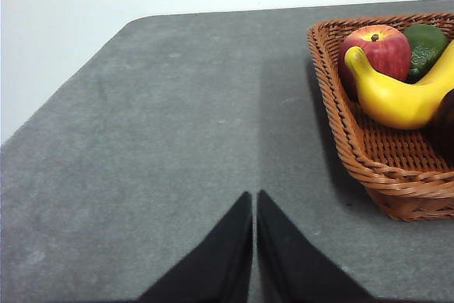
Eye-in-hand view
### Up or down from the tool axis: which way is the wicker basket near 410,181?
down

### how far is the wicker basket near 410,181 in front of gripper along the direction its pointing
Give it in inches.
2.9in

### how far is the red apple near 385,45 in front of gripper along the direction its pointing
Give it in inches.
9.0in

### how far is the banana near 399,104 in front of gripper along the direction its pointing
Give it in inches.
6.6in

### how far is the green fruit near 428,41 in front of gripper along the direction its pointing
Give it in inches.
10.6in

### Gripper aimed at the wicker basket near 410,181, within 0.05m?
nope

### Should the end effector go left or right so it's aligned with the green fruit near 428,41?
right

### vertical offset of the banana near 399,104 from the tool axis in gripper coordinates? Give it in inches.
0.8in down

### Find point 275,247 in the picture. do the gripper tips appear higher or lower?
higher

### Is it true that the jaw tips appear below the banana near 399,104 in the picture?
yep

